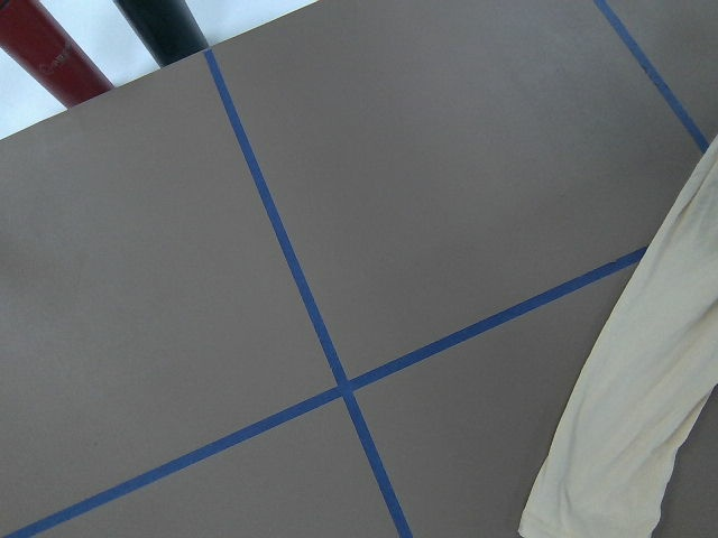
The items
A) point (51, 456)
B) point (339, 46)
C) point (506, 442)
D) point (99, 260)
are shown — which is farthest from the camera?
point (339, 46)

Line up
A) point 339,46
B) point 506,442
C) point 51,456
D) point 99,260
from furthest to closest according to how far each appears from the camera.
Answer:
point 339,46 > point 99,260 > point 51,456 > point 506,442

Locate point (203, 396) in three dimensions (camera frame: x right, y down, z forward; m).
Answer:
(-0.142, 0.113, 0.476)

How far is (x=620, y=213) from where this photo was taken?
0.48 meters

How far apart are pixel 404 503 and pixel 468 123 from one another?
0.36m

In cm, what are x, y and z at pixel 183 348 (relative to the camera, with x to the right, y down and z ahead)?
(-16.5, 7.1, 49.0)

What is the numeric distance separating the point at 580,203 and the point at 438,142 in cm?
14.8

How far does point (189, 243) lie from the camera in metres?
0.52

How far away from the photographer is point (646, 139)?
501 mm

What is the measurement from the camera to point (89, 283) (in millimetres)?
518

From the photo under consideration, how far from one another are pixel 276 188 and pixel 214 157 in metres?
0.08

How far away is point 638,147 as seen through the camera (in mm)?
499

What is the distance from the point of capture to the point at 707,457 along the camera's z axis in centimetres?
42.4

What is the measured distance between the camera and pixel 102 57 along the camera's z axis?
0.68m

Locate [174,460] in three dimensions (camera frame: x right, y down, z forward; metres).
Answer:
(-0.164, 0.167, 0.463)

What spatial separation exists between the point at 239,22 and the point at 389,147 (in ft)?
1.02

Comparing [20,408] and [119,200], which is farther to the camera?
[119,200]

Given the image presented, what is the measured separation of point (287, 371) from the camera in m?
0.47

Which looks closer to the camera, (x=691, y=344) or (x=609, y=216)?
(x=691, y=344)

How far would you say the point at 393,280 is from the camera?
0.49m

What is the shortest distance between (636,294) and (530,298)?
0.09 m

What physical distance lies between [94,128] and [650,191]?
0.57 metres

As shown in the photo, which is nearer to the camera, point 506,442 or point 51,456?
point 506,442
